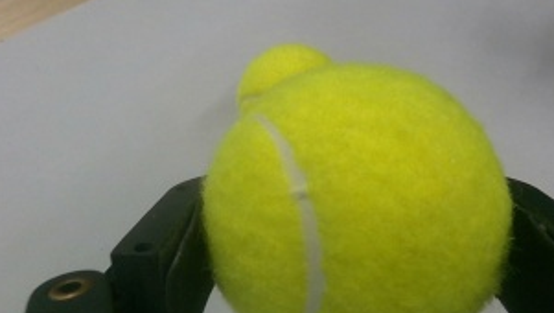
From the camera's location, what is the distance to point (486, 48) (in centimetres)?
35.3

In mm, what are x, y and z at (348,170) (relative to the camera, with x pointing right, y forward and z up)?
(11, 61, -2)

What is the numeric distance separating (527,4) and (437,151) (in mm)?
450

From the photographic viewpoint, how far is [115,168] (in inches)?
9.79

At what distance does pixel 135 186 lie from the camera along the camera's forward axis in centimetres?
24.0

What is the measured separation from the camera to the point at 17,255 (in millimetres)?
210

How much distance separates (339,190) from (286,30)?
315 millimetres

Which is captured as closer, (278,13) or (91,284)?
(91,284)

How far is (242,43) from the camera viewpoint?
0.34 m

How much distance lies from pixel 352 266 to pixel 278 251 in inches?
0.50

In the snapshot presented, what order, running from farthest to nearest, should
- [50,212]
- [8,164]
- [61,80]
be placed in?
[61,80] > [8,164] > [50,212]

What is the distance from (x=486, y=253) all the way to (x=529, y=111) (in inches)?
11.31

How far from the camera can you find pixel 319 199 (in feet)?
0.21

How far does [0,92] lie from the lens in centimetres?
28.7

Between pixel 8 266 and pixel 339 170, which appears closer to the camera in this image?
pixel 339 170

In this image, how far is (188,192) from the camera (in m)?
0.09

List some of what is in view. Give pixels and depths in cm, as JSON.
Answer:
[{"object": "tennis ball", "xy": [356, 223], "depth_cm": 6.3}]

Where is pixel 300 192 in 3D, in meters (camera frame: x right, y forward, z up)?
(0.004, 0.063, -0.006)
